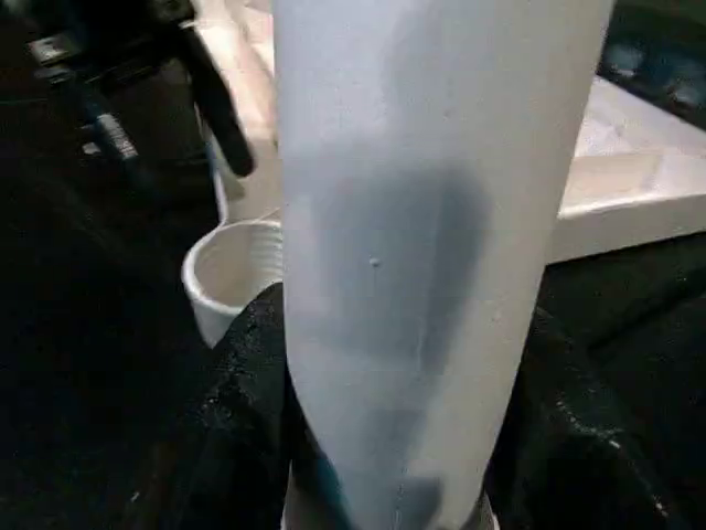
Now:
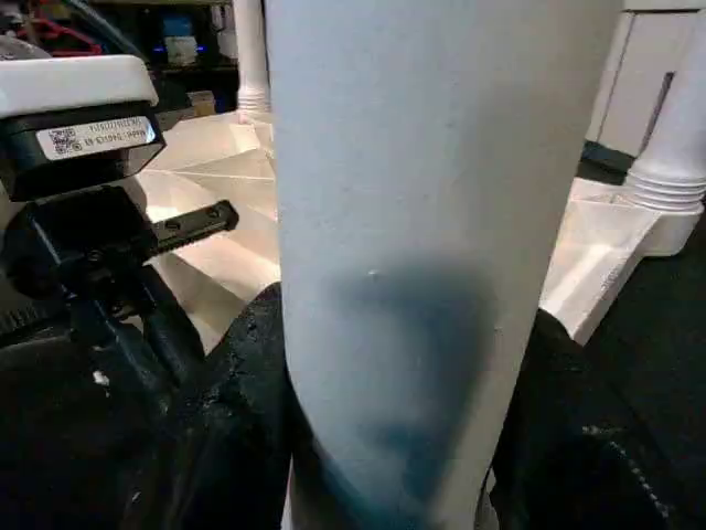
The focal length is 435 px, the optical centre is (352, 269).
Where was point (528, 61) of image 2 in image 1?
out of view
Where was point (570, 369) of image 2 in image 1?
on the gripper
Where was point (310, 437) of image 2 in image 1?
on the gripper
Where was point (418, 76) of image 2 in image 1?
out of view
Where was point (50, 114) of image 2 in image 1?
out of view
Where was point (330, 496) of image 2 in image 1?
on the gripper
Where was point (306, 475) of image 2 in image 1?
on the gripper
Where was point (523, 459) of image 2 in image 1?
on the gripper
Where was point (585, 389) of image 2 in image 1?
on the gripper
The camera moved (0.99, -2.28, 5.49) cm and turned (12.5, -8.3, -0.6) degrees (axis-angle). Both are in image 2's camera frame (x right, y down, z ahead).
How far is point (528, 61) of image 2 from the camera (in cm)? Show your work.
In image 1: out of view, so can't triangulate
Estimated depth ≈ 4.3 cm
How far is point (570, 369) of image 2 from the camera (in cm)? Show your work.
In image 1: it moves with the camera, so can't triangulate
Estimated depth ≈ 6.5 cm
